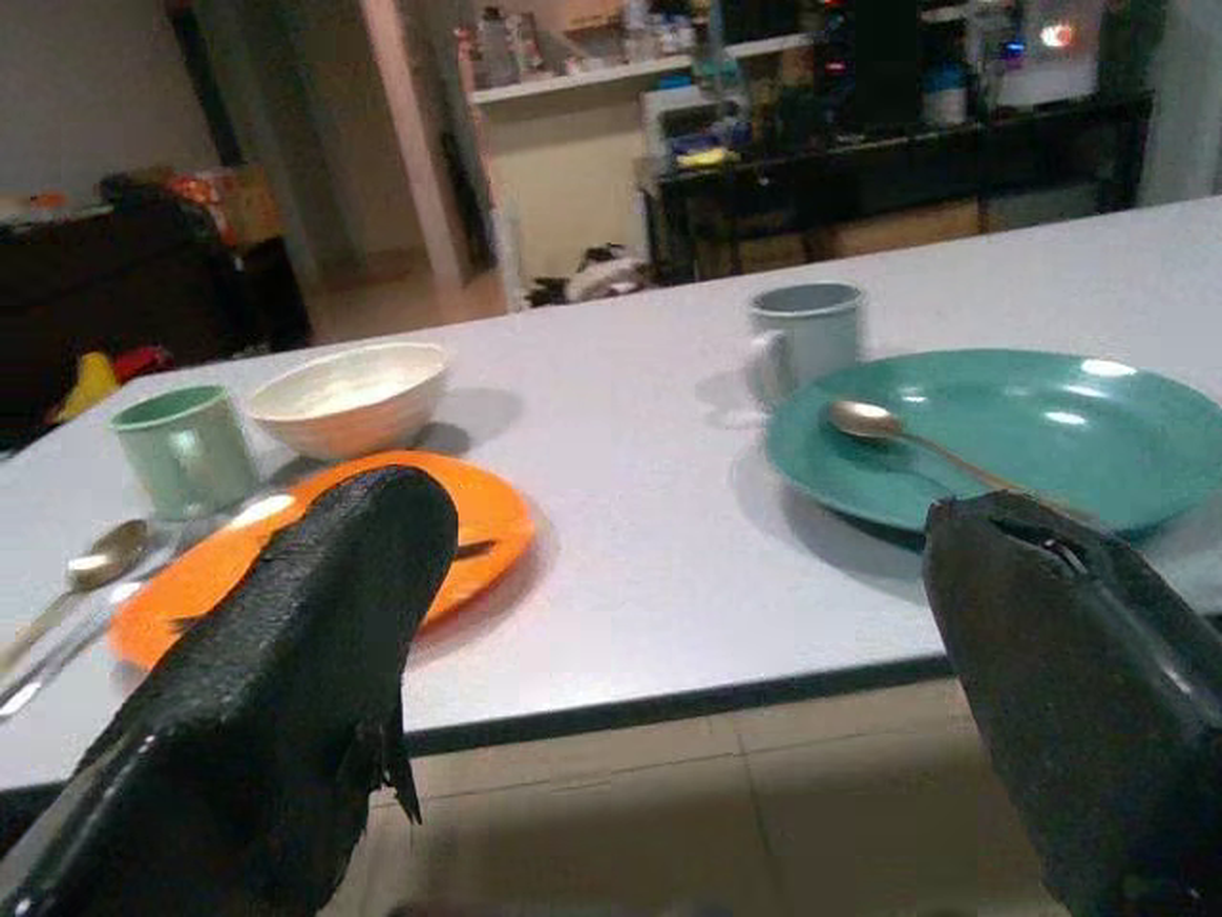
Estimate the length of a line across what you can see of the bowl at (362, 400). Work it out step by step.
Actual size ≈ 12.8 cm
Endpoints: (260, 426), (443, 380)
Size in pixels = √((443 - 260)² + (426 - 380)²) = 189 px
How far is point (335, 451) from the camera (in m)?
0.55
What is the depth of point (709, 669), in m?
0.33
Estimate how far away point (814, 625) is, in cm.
34.5
